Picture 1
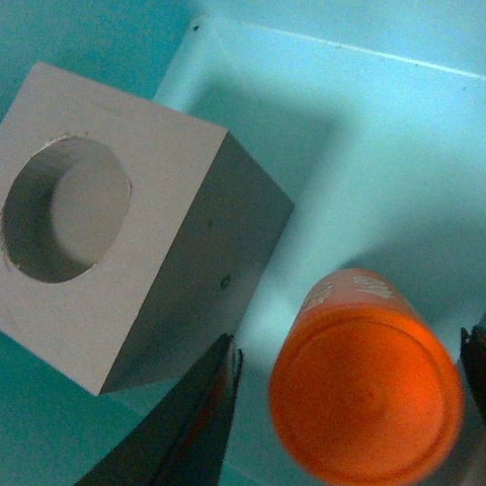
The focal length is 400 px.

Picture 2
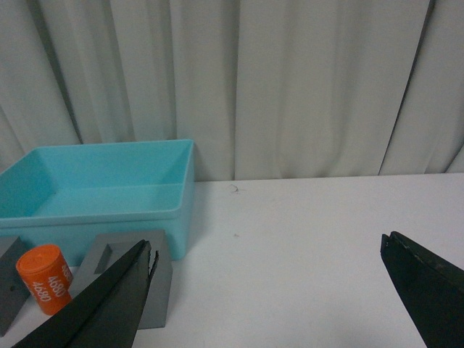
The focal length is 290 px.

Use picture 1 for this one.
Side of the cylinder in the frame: right.
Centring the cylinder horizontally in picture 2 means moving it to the right.
